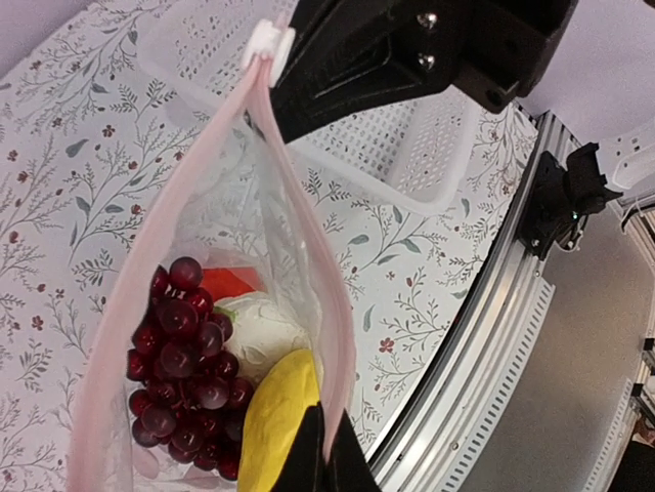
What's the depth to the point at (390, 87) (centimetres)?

11.6 centimetres or so.

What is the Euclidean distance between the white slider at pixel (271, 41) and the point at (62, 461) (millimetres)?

I get 445 millimetres.

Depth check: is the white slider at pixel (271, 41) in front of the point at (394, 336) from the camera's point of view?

yep

